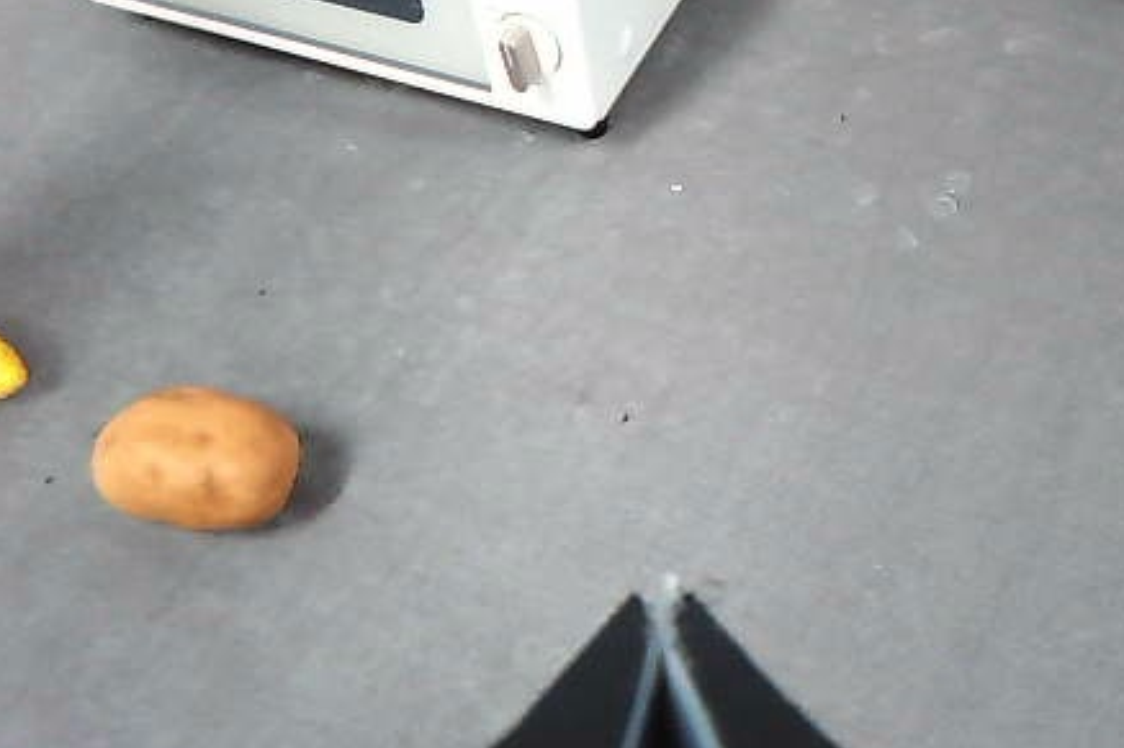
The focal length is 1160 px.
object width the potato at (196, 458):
6.3 centimeters
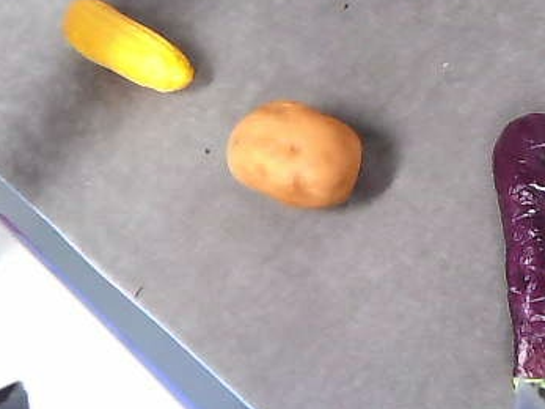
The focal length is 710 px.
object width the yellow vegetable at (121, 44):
4.1 centimeters
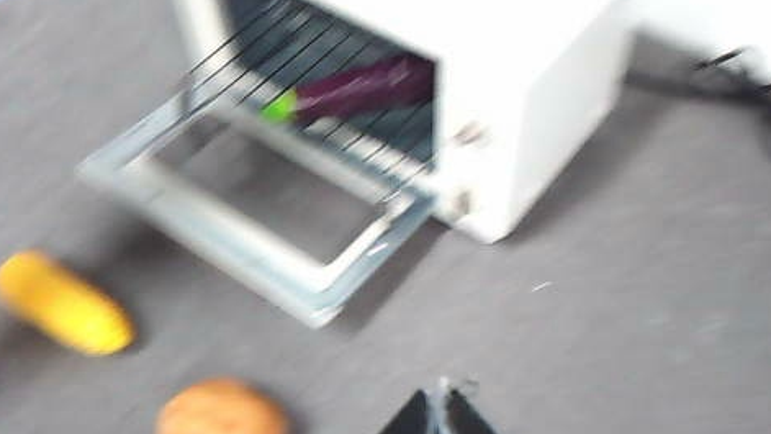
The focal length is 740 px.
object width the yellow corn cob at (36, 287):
5.1 centimeters
